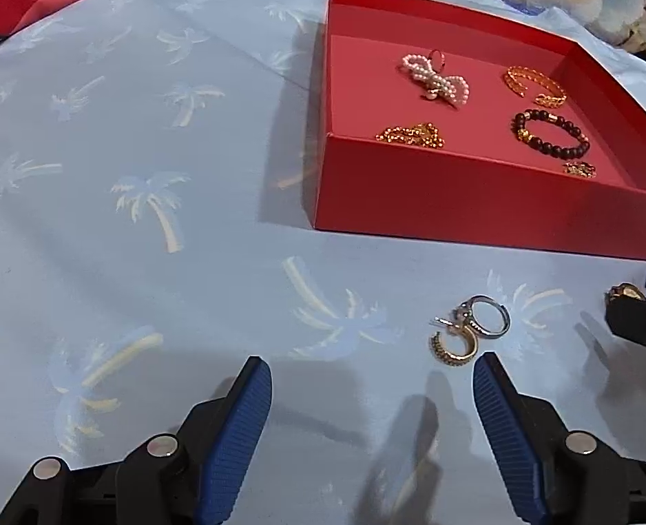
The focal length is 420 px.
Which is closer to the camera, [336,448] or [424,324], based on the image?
[336,448]

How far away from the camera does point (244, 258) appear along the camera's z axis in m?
0.170

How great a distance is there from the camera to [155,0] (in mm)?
323

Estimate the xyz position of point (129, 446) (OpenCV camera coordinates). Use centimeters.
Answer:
(-6.3, 5.8, 11.6)

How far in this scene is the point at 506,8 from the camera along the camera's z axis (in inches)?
15.56

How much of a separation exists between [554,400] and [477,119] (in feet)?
0.662

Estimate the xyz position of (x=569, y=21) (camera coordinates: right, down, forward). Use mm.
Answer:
(286, -289, 382)

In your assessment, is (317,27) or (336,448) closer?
(336,448)

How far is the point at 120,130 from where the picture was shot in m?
0.218

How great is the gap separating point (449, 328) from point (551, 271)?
0.234ft

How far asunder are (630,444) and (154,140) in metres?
0.274

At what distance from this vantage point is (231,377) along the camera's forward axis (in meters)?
0.137

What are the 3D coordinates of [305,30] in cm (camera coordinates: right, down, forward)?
(-1.9, -19.6, 32.2)

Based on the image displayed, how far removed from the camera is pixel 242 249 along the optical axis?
0.173m

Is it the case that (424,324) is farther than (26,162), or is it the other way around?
(26,162)

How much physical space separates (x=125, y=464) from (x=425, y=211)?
0.479 ft

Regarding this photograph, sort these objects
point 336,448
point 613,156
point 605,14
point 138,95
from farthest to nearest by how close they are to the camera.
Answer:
1. point 605,14
2. point 613,156
3. point 138,95
4. point 336,448

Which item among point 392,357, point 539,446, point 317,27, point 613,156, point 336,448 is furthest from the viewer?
point 317,27

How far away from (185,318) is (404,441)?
88 mm

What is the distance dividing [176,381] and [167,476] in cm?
6.6

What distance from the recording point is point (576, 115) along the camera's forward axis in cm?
30.5

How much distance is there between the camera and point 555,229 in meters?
0.180

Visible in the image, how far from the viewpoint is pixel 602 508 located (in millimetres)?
50
